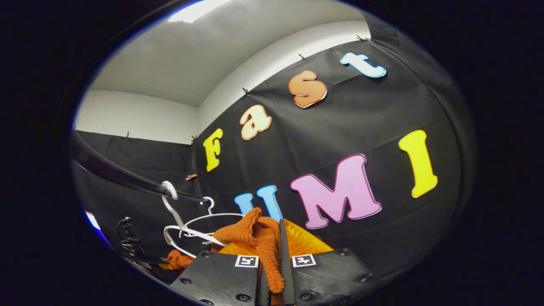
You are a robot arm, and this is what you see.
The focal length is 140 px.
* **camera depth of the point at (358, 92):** 48.3 cm.
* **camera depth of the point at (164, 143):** 108.3 cm.
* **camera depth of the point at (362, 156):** 44.7 cm.
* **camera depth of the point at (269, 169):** 70.9 cm.
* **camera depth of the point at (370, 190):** 40.8 cm.
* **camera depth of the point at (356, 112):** 48.8 cm.
